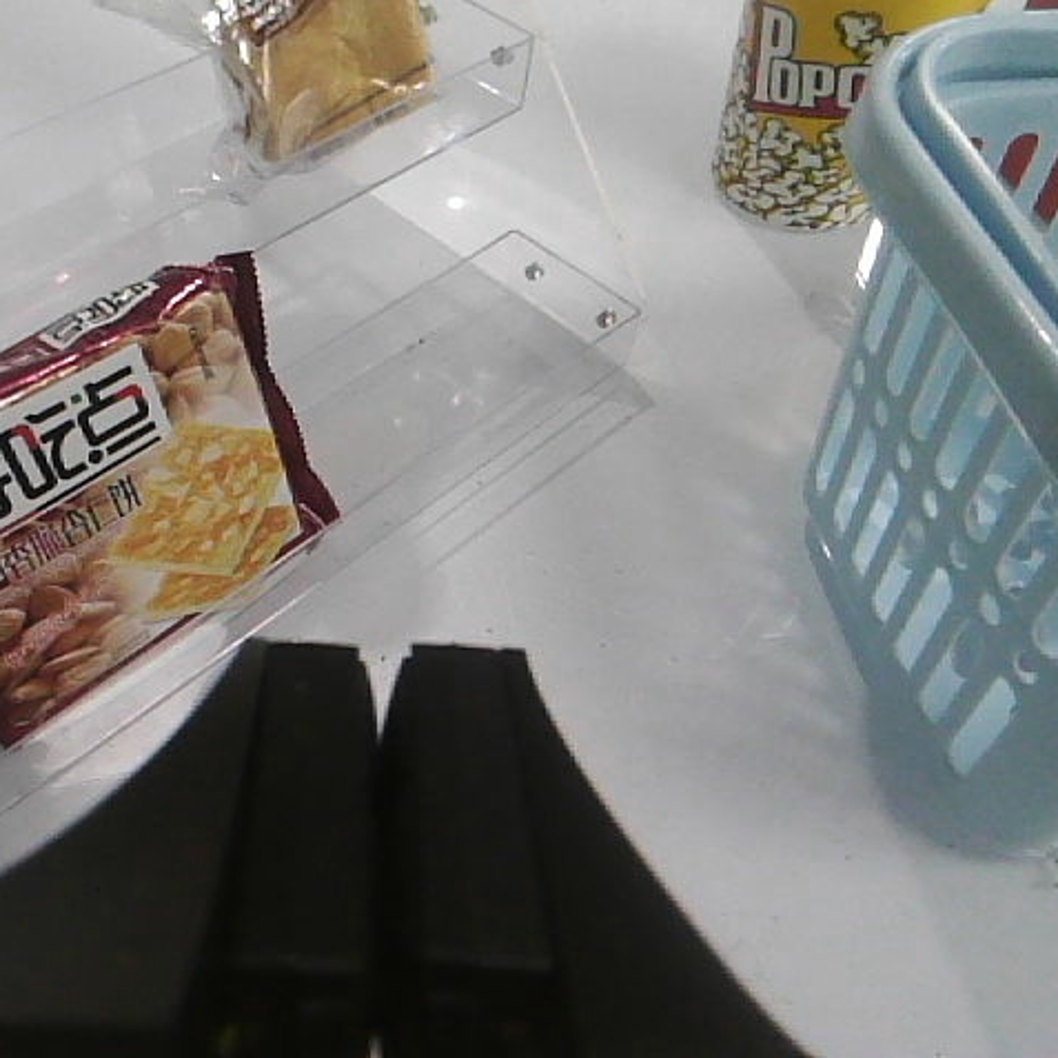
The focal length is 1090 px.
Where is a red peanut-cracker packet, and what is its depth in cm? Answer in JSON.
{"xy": [96, 491], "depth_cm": 33.6}
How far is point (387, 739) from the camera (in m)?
0.102
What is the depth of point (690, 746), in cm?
38.0
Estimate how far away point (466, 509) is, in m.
0.446
